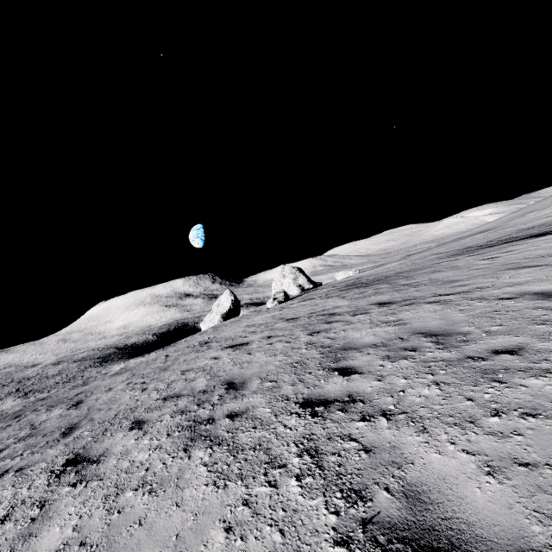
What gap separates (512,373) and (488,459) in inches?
60.8

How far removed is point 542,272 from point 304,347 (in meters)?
6.44

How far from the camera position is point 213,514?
2.61m

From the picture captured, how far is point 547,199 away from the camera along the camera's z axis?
37562mm

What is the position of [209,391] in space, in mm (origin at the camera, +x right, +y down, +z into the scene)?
(-1454, 2505, 6004)

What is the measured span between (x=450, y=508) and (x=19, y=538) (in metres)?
4.52

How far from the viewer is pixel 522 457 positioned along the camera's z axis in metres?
2.27

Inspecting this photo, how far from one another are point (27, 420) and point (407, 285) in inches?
576

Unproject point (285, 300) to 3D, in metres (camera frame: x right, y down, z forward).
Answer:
(0.85, 2.31, 25.89)

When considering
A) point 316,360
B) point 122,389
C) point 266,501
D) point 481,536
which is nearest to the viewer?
point 481,536

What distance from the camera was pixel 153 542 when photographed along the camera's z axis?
8.23 feet

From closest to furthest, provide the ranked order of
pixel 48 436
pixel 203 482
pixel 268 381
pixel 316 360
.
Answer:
pixel 203 482 < pixel 268 381 < pixel 316 360 < pixel 48 436

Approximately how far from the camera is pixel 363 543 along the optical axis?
199 centimetres

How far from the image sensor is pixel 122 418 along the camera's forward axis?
605 cm

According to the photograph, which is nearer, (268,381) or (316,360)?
(268,381)

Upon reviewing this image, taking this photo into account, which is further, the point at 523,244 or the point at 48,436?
the point at 523,244

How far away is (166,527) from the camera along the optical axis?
2.63 metres

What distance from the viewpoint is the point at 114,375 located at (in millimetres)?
13680

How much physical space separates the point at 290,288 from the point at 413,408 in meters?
40.4

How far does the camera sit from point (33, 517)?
345 cm

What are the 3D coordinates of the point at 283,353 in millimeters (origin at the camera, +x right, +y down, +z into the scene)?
(187, 1972, 7051)

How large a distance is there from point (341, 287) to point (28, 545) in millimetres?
19086
